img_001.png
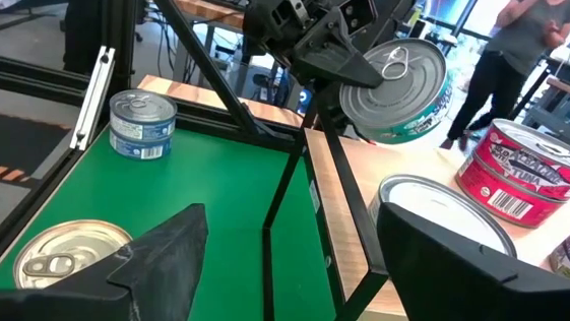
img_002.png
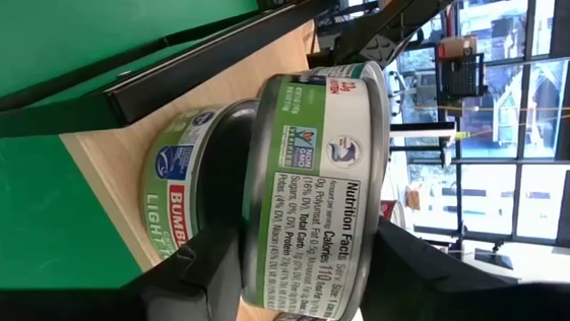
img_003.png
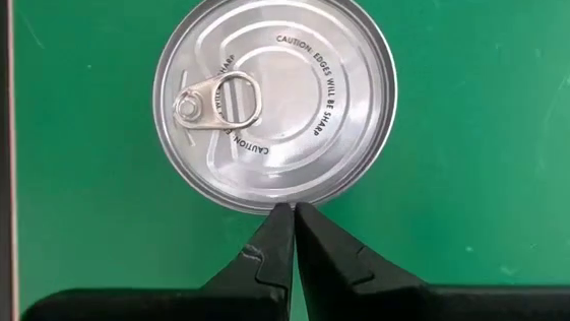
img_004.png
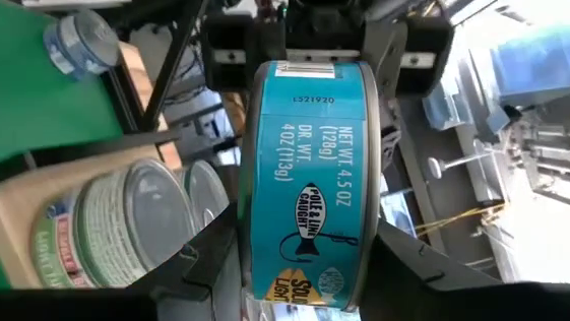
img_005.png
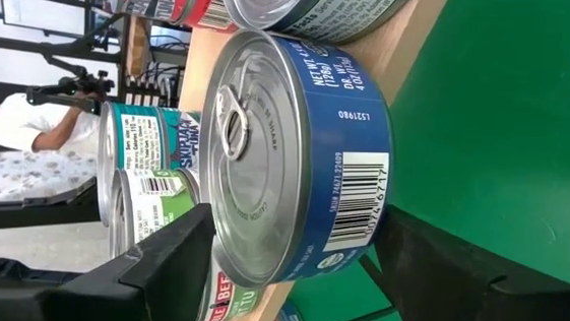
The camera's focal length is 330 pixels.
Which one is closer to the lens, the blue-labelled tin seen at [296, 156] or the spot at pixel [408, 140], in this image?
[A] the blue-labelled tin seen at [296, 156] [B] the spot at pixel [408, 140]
[A]
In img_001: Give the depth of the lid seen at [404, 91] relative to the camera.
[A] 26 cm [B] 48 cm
[A]
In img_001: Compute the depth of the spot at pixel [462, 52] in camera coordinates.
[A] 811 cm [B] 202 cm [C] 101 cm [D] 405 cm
[D]
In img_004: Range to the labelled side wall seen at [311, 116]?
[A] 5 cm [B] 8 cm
[B]
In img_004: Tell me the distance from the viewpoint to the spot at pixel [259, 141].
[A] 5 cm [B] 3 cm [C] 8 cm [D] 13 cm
[C]
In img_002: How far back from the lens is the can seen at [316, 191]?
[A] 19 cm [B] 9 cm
[B]
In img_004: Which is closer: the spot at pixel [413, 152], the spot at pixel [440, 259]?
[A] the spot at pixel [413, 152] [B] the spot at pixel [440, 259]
[B]
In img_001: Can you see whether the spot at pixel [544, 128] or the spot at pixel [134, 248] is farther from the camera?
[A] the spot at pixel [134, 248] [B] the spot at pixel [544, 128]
[B]
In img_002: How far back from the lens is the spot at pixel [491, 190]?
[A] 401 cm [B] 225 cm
[A]
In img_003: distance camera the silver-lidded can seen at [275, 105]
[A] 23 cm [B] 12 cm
[B]
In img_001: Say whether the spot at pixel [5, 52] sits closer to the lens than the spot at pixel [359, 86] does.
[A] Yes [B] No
[B]
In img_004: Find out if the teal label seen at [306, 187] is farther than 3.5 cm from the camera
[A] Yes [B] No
[A]
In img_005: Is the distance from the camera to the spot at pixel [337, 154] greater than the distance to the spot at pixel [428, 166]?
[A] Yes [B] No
[B]
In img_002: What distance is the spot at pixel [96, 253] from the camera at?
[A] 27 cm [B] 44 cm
[A]
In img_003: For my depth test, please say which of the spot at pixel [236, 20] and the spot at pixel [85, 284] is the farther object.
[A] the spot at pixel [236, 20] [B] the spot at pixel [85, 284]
[B]
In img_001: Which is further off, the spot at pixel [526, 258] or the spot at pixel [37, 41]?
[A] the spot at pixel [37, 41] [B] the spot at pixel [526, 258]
[A]
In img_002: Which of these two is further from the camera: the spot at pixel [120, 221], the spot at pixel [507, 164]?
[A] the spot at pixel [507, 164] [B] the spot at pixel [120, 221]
[A]
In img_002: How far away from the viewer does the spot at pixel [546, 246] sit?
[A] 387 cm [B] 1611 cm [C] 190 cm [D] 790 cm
[A]
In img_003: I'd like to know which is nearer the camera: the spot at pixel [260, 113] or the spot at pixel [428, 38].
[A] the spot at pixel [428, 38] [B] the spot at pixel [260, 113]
[B]
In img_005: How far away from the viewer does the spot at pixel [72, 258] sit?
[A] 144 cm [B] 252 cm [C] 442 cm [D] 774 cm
[B]
